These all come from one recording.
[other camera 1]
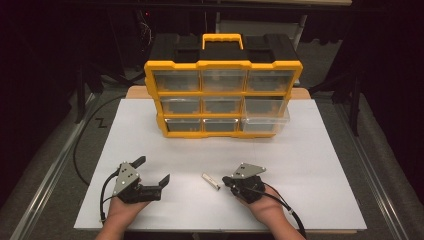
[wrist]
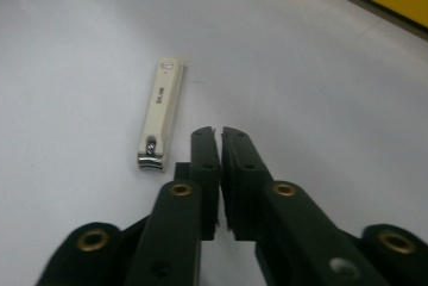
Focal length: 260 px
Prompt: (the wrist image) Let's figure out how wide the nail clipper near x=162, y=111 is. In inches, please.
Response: 0.5 inches

